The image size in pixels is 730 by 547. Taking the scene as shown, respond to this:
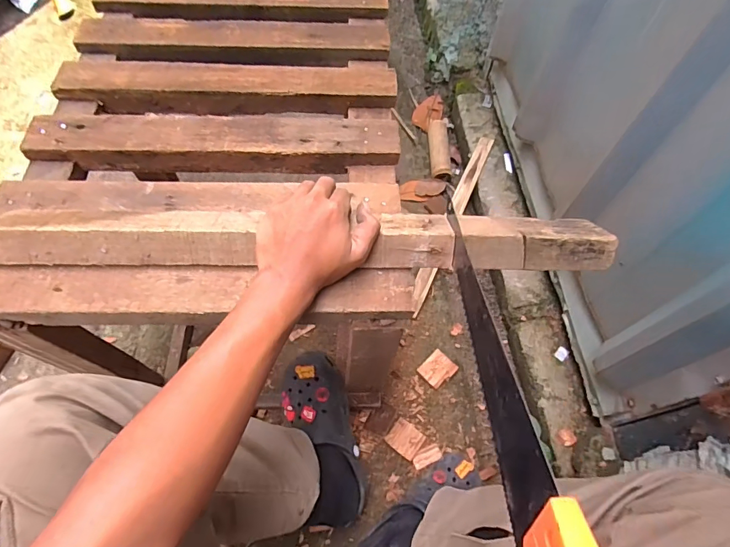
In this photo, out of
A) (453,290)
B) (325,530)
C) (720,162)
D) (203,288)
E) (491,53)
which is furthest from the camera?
(491,53)

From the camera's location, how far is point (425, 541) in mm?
583

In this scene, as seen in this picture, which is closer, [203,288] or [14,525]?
[14,525]

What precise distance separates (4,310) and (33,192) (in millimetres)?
146

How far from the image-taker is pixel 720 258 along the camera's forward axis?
19.49 inches

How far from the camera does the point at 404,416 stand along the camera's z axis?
804mm

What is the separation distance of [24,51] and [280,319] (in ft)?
4.83

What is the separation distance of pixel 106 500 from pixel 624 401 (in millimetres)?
694

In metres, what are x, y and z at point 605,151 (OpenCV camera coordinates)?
(0.345, -0.176, 0.634)

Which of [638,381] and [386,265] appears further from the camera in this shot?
[638,381]

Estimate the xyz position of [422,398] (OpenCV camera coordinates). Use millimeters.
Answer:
(107, 235, 824)

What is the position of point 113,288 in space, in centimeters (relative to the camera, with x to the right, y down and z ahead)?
(-25.3, 1.5, 42.9)

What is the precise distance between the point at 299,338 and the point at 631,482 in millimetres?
582

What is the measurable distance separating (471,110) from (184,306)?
3.050 feet

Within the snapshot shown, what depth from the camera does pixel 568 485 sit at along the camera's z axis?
489mm

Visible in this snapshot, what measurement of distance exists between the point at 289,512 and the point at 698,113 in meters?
0.66

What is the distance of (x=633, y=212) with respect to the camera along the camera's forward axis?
622 millimetres

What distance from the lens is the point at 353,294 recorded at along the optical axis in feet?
1.44

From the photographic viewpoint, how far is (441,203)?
1.04 meters

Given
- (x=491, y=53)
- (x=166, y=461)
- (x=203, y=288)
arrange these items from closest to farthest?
(x=166, y=461)
(x=203, y=288)
(x=491, y=53)

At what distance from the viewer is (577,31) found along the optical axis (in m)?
0.71

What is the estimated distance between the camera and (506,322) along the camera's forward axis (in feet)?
2.91

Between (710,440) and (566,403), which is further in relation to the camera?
(566,403)
